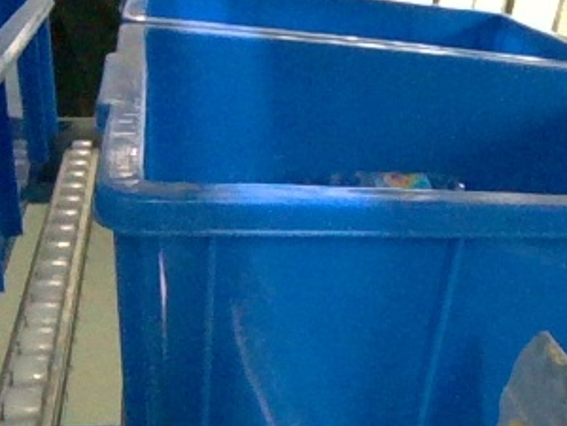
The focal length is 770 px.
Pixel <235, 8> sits 34.9 inches from the camera.
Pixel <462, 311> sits 12.7 inches from the camera.
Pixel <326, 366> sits 12.7 inches from the camera.
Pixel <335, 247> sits 11.8 inches from the camera.
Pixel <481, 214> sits 11.8 inches from the camera.
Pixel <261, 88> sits 24.4 inches from the camera.
